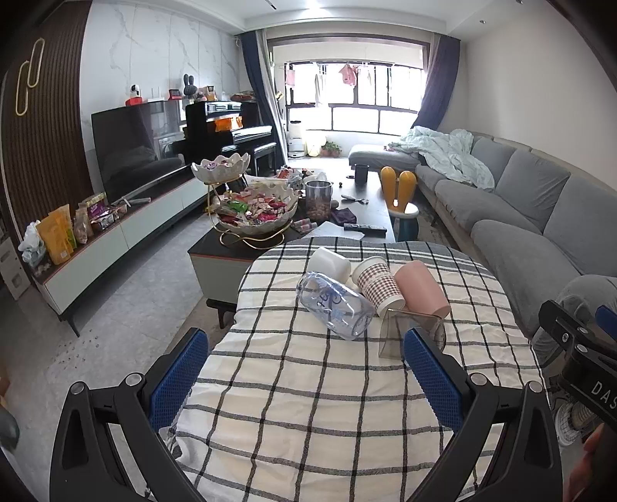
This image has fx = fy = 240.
Query: Length of the straight line joining point (x=345, y=91) and point (x=402, y=223)? Measure in metres. Tell me briefly.
Result: It comes to 3.58 m.
Query: camera to point (x=285, y=409) distance pls
Measure in metres. Tell me briefly.
Result: Its depth is about 0.25 m.
Query: If I'm looking through this camera, how far away is point (x=402, y=223)? Measure in metres. Tell me briefly.
Result: It's roughly 1.40 m from the lens.
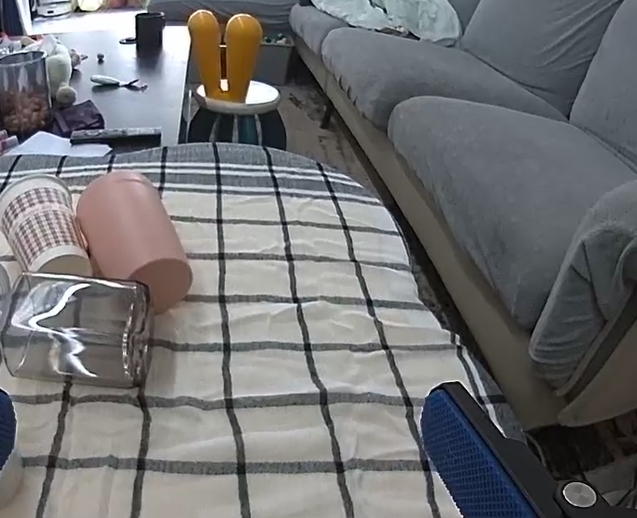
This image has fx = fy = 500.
Query: Length of the straight line joining point (x=235, y=34) and point (x=315, y=415)? Measure in metres. Tell me briefly.
Result: It comes to 1.16 m.
Query: camera to point (x=315, y=415) distance pls
Measure in metres. Tell me briefly.
Result: Its depth is about 0.31 m.
Query: If I'm looking through this camera, how far away is point (x=235, y=34)? Measure in metres. Tell me briefly.
Result: It's roughly 1.21 m from the lens.
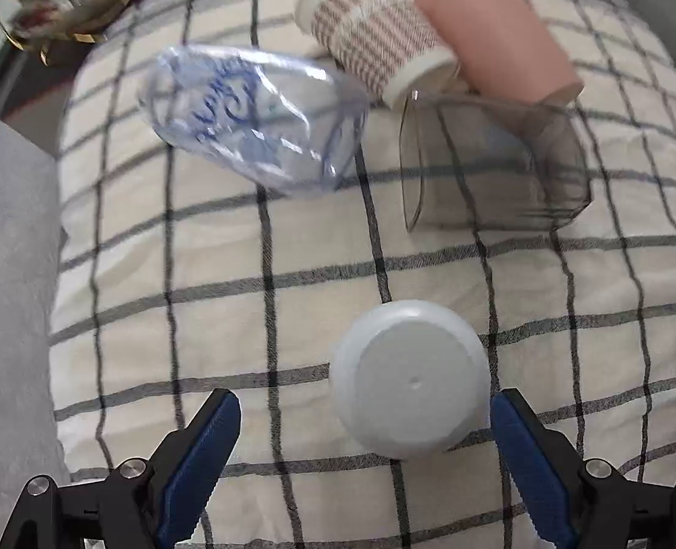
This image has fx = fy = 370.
Query: Length of the straight line joining point (x=566, y=72) and point (x=245, y=472)? Measure in metres. Tell me briefly.
Result: It comes to 0.28 m.
Query: camera to point (x=390, y=269) distance pls
Measure in metres. Tell me briefly.
Result: Its depth is about 0.19 m.
Query: If I'm looking through this camera, how far away is point (x=265, y=414)? Measure in metres. Tell me briefly.
Result: It's roughly 0.18 m from the lens.
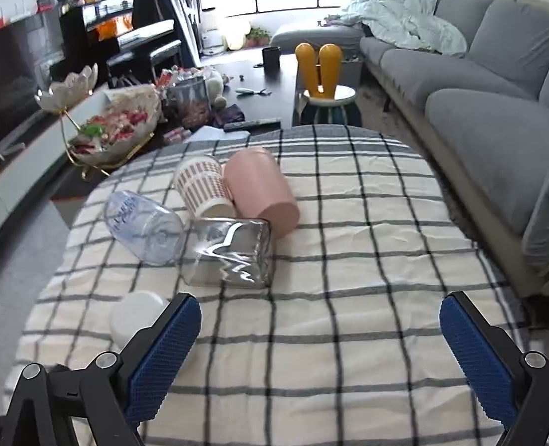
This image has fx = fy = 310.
Query: Length of the straight line joining point (x=437, y=308) and point (x=100, y=420)? Measure in metres. Tell me briefly.
Result: It comes to 0.28 m.
Query: camera to point (x=297, y=164) distance pls
Measure in metres. Tell me briefly.
Result: Its depth is about 0.47 m.
Query: If I'm looking through this camera, how far away is point (x=333, y=20)? Measure in metres. Tell me briefly.
Result: It's roughly 2.24 m from the lens.
